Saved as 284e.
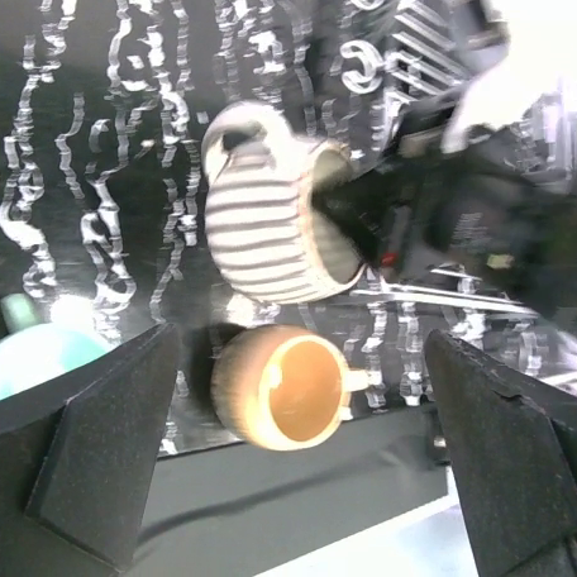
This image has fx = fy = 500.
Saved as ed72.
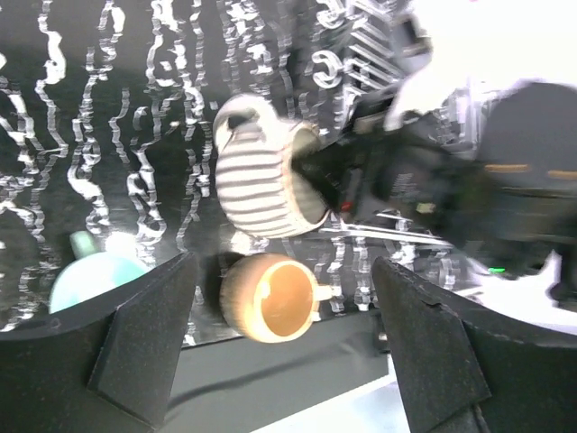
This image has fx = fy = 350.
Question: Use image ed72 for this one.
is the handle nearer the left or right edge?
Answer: Left.

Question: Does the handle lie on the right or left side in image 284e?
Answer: Left.

